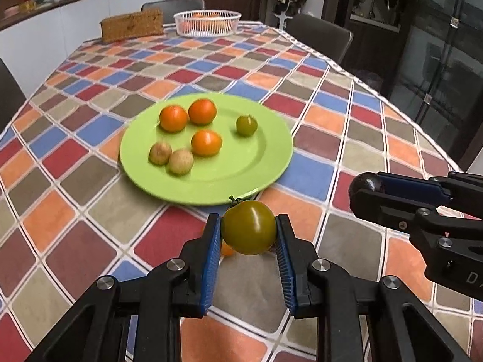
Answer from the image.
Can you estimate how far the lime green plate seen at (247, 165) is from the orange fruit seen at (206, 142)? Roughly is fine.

2 inches.

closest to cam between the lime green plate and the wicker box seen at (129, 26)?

The lime green plate.

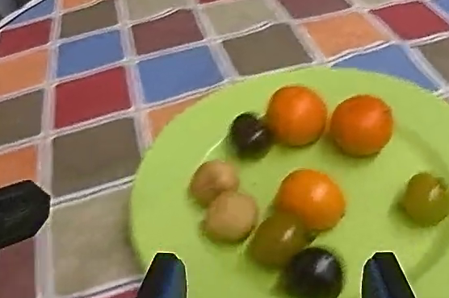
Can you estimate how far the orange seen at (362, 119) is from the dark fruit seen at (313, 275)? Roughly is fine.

4 inches.

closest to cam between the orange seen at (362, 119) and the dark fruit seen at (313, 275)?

The dark fruit.

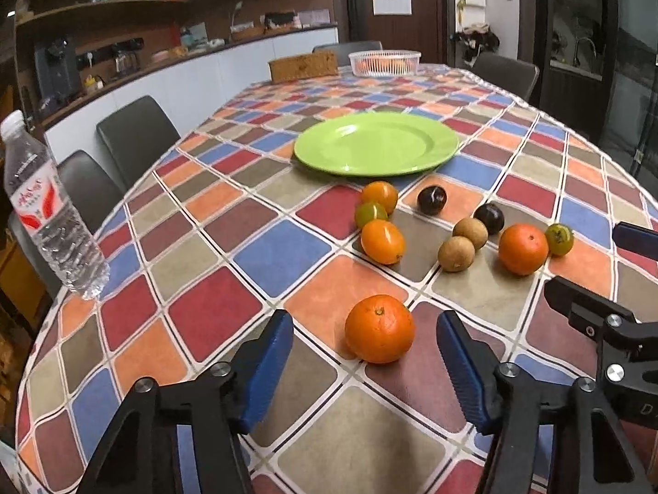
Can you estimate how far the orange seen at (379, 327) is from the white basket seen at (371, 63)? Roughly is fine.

36 inches.

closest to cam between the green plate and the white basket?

The green plate.

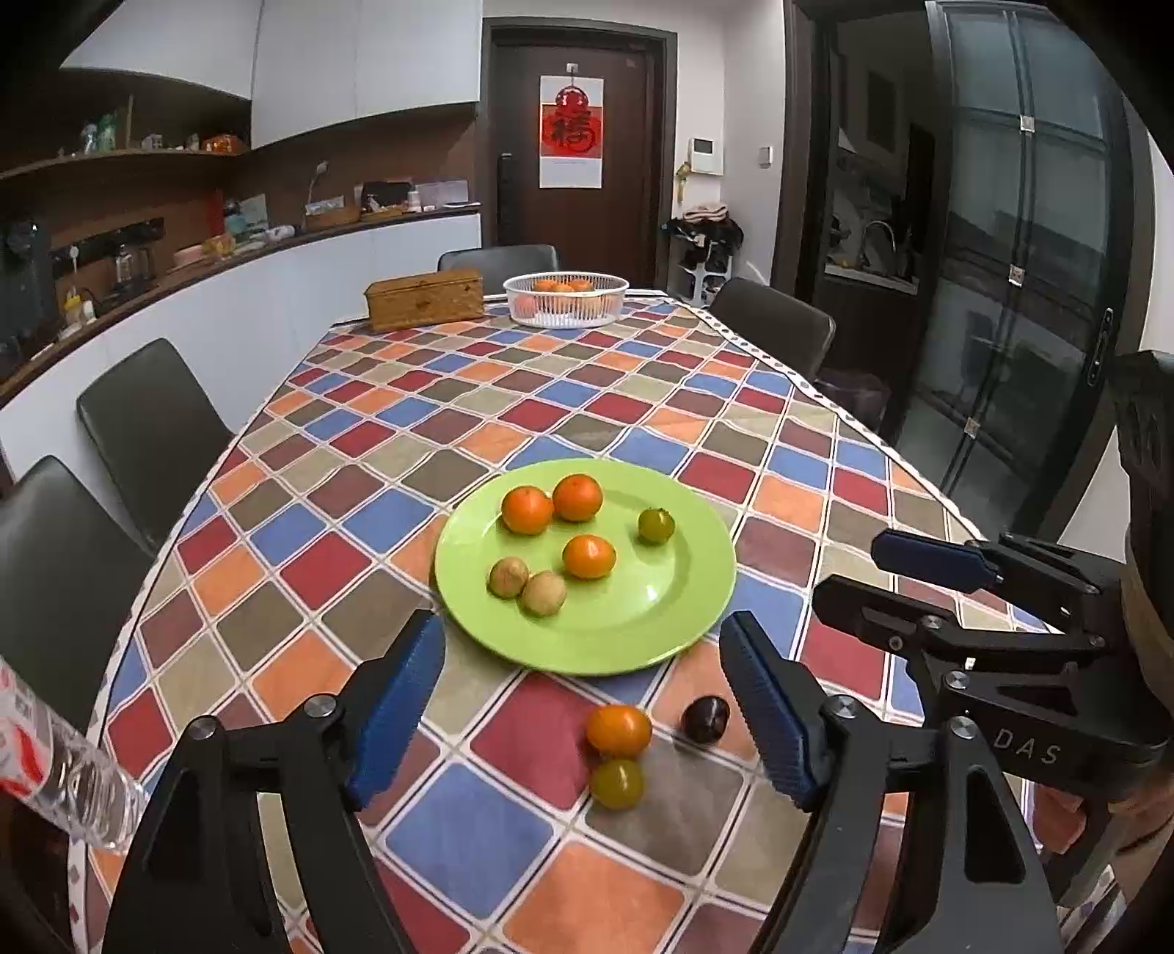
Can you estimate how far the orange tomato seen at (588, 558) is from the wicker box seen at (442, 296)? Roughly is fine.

31 inches.

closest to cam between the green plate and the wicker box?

The green plate.

